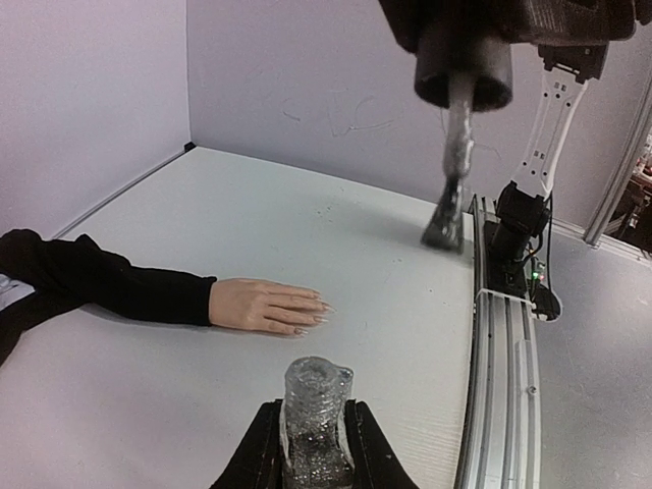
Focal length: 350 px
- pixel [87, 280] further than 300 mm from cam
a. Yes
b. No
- a
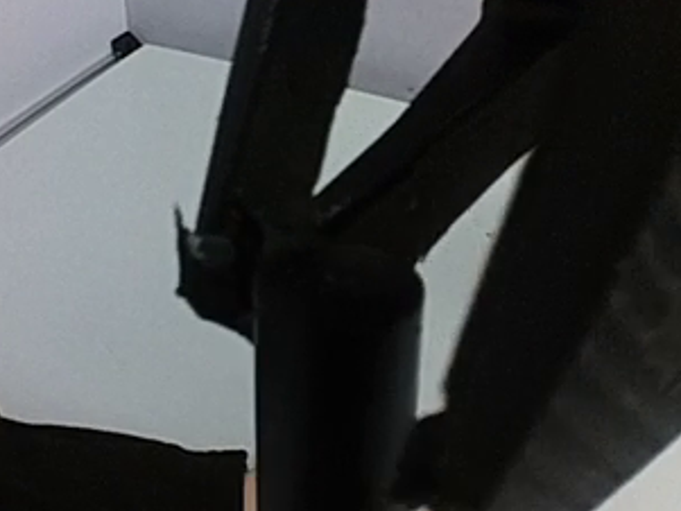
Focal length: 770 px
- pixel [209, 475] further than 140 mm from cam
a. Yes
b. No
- a
